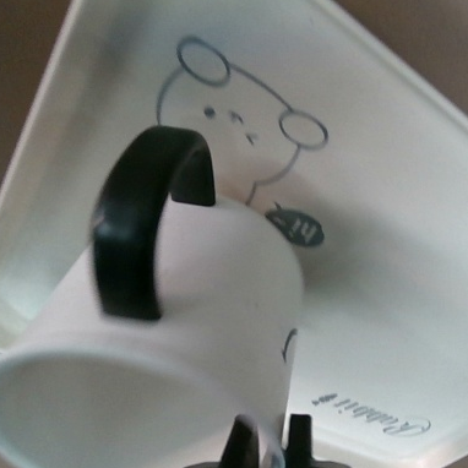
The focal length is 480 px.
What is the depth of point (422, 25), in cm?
15.4
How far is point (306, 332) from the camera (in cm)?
24.8
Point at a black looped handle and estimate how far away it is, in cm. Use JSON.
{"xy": [166, 162], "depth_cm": 11.1}
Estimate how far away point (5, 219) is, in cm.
19.0
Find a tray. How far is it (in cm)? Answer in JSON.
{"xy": [467, 305], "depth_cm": 23.9}
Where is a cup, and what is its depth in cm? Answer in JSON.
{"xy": [166, 336], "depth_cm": 12.4}
